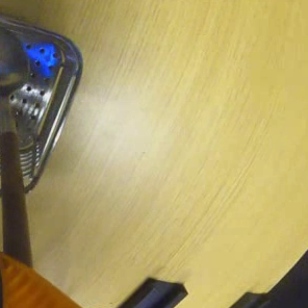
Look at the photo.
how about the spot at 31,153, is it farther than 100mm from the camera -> Yep
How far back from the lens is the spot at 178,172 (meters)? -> 0.341m
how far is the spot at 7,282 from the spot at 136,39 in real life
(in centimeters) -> 23.7cm
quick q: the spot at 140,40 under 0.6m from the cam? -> Yep
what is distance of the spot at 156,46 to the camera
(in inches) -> 11.1in
